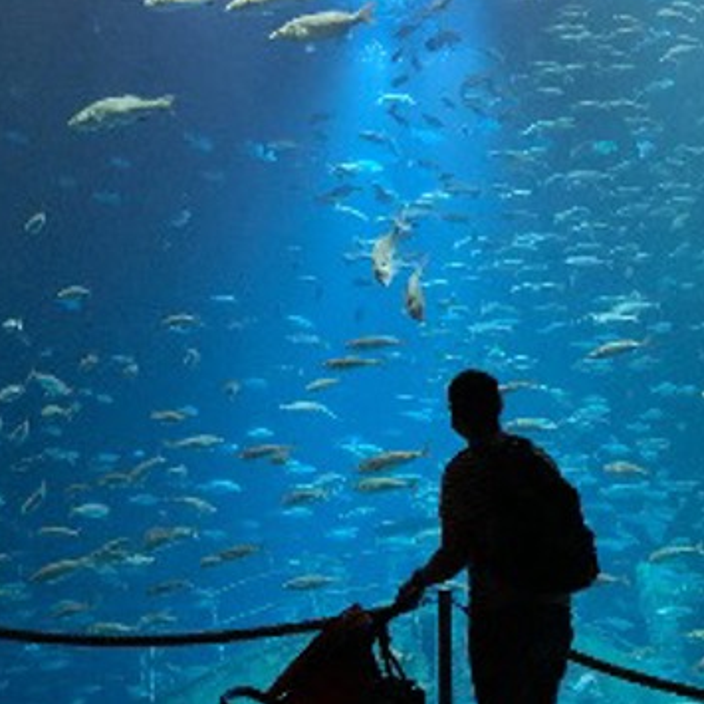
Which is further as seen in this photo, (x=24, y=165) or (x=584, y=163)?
(x=584, y=163)

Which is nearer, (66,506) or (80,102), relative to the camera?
(80,102)

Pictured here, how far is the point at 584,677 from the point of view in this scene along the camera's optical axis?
17.2 m

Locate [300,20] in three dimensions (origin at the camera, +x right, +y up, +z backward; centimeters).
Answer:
(-45, 287, -962)

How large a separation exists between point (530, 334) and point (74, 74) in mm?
17445

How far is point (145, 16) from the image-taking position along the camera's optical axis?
23.3 meters

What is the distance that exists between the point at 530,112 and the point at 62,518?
658 inches

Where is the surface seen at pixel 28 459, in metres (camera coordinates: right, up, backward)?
(-7.78, -2.58, -26.67)

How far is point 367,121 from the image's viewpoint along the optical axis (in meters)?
33.9

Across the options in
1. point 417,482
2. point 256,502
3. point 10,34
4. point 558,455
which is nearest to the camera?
point 417,482

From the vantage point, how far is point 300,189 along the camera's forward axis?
31.1m

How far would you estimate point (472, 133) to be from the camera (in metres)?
35.3

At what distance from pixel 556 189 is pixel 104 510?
64.3 feet

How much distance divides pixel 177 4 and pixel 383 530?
44.9 ft

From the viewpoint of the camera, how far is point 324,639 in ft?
12.5

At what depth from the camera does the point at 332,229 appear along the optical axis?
37108 millimetres

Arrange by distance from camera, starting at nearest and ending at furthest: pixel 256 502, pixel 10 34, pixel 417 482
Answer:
1. pixel 417 482
2. pixel 10 34
3. pixel 256 502

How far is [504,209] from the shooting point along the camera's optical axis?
103 feet

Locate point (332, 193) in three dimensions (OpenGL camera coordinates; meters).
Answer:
(-0.31, 2.44, -17.11)

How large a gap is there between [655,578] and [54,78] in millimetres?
16574

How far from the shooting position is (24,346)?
88.9 feet

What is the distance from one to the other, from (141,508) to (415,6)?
16.9 metres

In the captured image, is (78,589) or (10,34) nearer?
(10,34)
